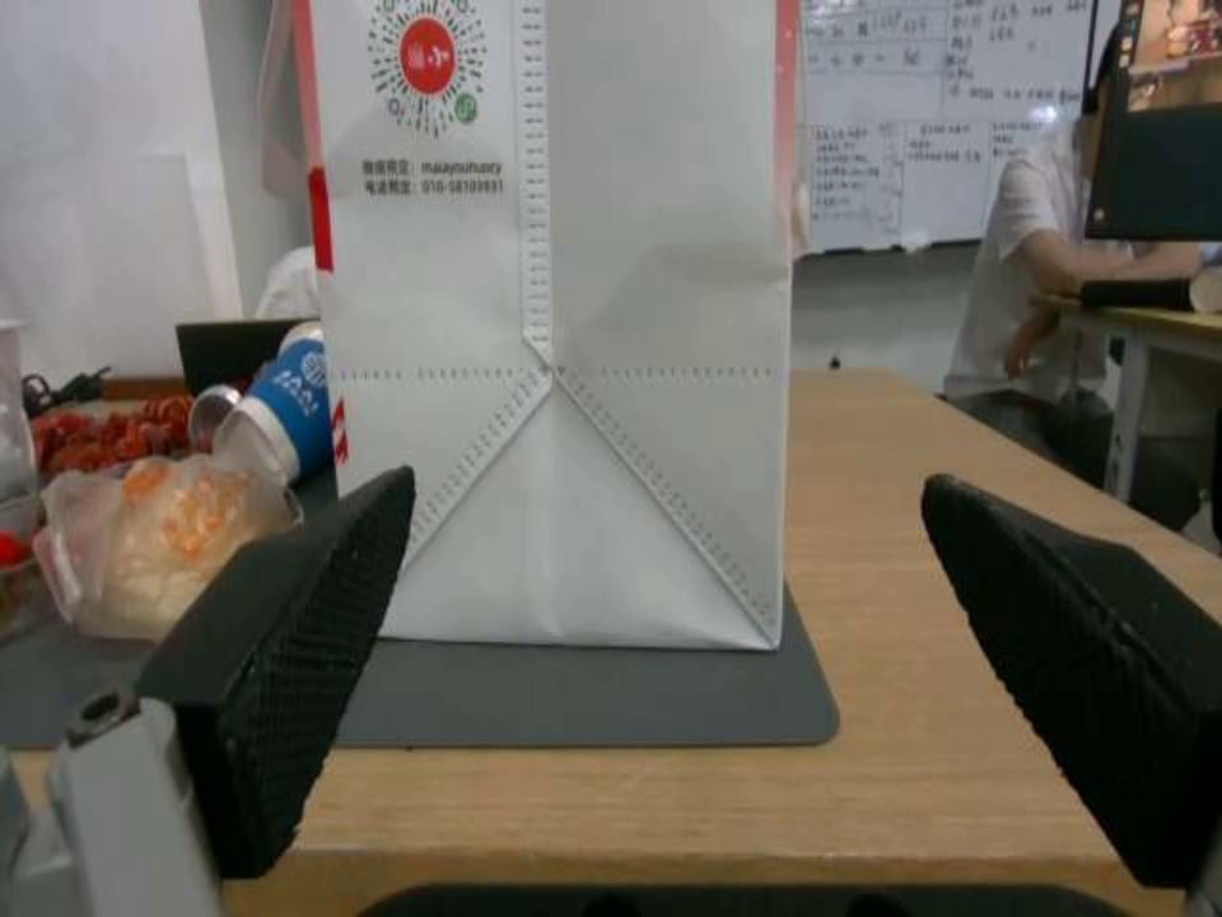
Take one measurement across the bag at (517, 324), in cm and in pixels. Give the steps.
True size ≈ 18.9 cm
Endpoints: (325, 324), (788, 324)
Size in the image = 788 - 325 = 463 px
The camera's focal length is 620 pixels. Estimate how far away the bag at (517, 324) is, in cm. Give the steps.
Distance = focal length * true size / size in the image = 620 * 18.9 / 463 = 25.3 cm
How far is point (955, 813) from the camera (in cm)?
18.5
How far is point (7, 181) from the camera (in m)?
0.808
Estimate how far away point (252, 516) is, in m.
0.317
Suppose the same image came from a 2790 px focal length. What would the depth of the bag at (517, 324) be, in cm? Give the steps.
Distance = focal length * true size / size in the image = 2790 * 18.9 / 463 = 113.9 cm
